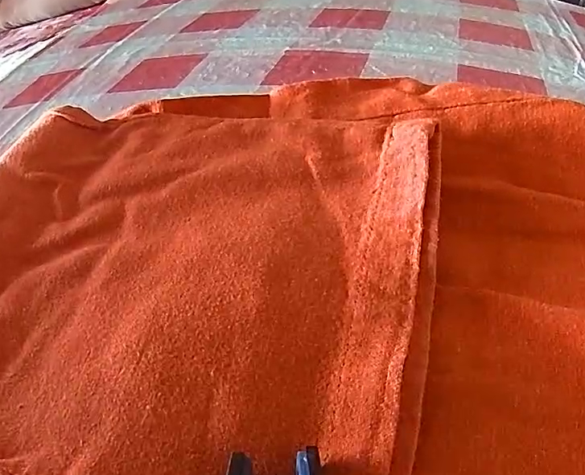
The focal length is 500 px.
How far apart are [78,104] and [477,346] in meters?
0.30

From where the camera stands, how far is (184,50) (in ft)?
1.20

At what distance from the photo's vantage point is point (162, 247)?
0.578 feet

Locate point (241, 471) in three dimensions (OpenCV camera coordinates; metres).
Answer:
(-0.011, 0.052, 0.101)

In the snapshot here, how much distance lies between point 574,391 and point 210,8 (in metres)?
0.46

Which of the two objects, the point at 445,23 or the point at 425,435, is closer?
the point at 425,435

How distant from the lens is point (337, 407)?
0.412 feet

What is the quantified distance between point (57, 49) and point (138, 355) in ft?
1.44

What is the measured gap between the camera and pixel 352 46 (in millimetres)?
332

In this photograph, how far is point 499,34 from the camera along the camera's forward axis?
350 millimetres

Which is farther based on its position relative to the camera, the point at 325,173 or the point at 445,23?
the point at 445,23

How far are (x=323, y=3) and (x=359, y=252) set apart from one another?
0.35 meters

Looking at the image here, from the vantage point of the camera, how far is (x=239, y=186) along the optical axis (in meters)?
0.19

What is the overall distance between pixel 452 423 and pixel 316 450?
0.131ft

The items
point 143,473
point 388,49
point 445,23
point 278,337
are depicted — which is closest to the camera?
point 143,473

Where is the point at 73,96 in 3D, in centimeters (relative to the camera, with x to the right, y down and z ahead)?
(-15.9, -11.2, 33.6)

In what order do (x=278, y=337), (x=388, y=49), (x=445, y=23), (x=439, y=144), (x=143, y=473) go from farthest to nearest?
(x=445, y=23) → (x=388, y=49) → (x=439, y=144) → (x=278, y=337) → (x=143, y=473)

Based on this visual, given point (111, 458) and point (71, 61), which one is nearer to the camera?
point (111, 458)

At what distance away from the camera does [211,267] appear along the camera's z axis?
6.50 inches

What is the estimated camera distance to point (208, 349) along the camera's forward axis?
142 mm

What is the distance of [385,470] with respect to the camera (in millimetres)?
110

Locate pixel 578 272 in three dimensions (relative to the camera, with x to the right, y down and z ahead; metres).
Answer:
(0.100, 0.008, 0.154)

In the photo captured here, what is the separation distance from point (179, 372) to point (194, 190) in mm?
82
